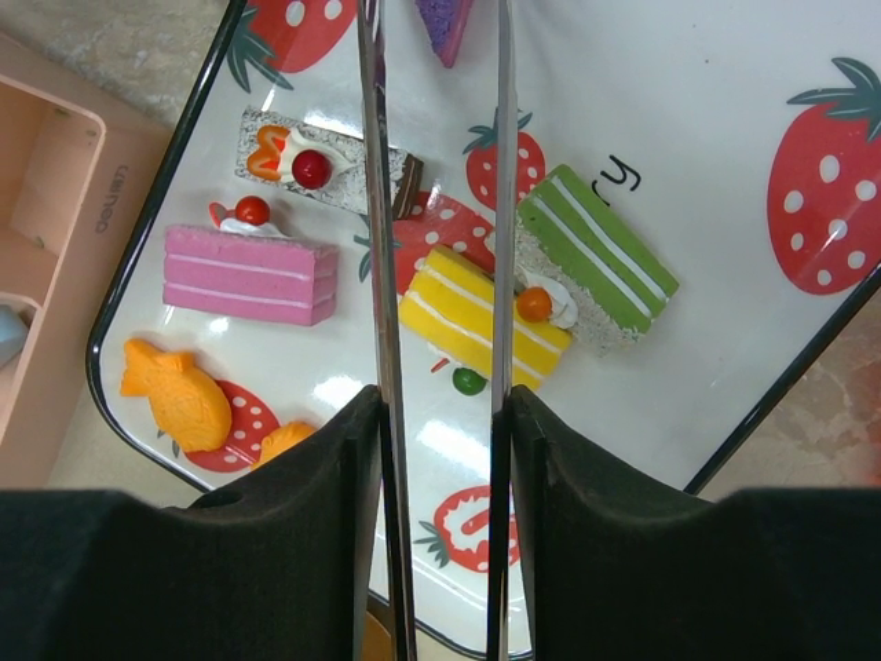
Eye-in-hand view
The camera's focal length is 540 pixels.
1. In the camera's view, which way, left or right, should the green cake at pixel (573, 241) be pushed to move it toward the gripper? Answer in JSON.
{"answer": "left"}
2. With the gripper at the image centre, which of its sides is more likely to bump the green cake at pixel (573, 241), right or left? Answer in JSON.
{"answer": "right"}
